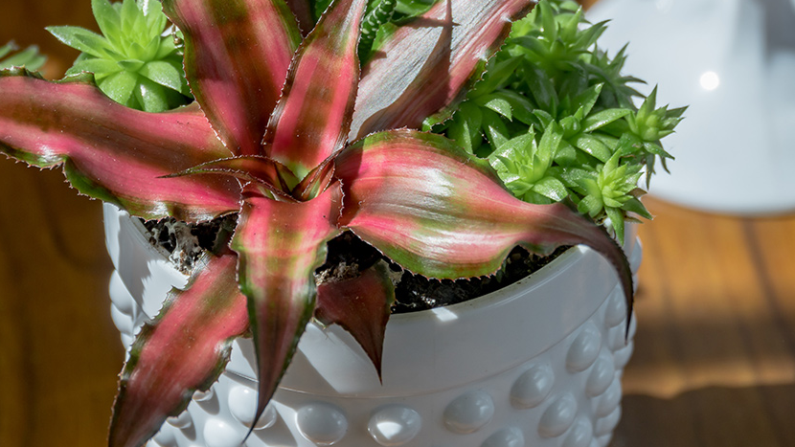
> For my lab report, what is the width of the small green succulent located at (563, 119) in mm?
46 millimeters
